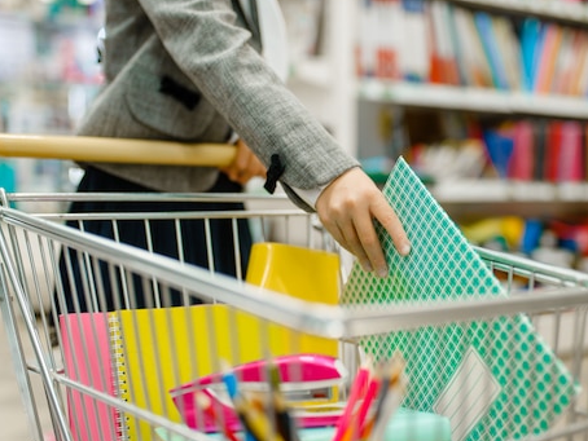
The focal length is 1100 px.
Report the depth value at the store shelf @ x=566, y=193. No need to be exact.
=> about 11 feet
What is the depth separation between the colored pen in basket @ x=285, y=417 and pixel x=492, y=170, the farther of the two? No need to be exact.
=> about 7 feet
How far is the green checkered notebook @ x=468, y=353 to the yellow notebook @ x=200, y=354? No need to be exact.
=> about 1 foot
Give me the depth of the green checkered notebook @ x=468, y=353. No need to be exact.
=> about 3 feet
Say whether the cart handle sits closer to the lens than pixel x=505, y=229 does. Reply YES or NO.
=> YES
